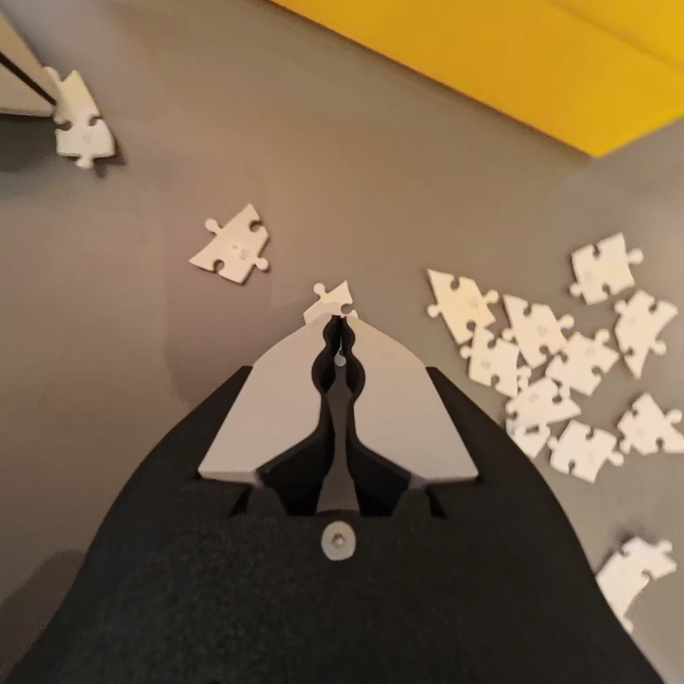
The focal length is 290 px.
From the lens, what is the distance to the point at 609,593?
0.530 feet

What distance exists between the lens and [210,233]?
14.1cm

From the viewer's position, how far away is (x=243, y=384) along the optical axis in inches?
3.39

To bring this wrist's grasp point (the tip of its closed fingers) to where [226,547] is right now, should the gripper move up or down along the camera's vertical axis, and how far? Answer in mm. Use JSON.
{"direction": "down", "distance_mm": 45}

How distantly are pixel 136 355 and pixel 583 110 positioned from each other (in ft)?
0.761

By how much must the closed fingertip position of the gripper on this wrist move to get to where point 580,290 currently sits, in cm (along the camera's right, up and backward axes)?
(12.5, 1.6, -0.6)

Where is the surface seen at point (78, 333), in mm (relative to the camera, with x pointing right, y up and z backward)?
(-129, 4, -141)

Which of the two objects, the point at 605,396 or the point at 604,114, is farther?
the point at 605,396

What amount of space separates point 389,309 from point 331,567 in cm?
11.8

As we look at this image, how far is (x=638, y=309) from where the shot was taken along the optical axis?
15.1 cm

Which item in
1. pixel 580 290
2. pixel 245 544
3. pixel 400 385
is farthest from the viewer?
pixel 580 290

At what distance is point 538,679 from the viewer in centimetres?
3.6

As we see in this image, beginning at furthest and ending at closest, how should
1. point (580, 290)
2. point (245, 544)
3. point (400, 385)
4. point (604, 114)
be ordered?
1. point (580, 290)
2. point (604, 114)
3. point (400, 385)
4. point (245, 544)

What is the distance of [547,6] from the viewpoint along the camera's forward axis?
0.093 metres

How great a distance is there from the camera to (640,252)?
14.7 centimetres

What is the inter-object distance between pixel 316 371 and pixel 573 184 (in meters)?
0.165

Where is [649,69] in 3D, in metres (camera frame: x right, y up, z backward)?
(0.105, 0.093, -0.098)

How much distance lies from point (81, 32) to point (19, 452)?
20.2cm

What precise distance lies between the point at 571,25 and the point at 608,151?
0.067 meters

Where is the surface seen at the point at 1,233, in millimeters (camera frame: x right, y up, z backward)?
(-161, 51, -136)

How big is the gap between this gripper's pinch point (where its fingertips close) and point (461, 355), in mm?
65

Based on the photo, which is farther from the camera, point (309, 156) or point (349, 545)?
point (309, 156)

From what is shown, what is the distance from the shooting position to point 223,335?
145mm

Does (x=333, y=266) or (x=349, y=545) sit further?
(x=333, y=266)

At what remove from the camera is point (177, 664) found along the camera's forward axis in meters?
0.037

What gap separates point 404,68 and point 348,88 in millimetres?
29

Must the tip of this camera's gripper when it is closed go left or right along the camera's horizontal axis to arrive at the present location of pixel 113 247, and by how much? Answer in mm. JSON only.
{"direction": "left", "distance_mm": 110}
